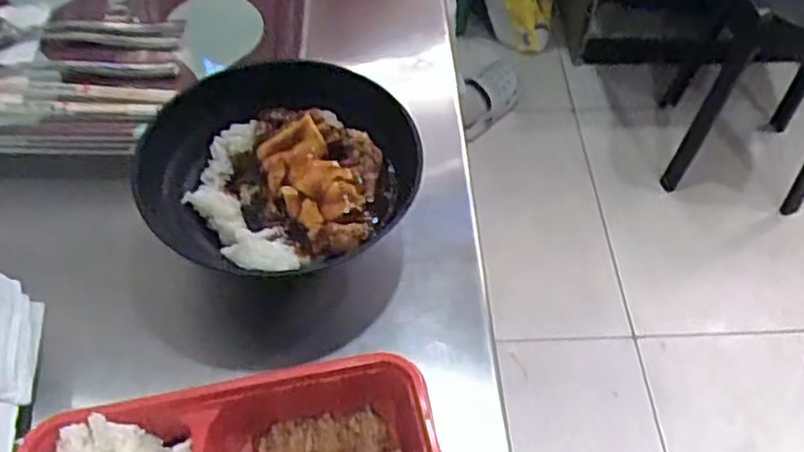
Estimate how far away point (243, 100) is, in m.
0.483
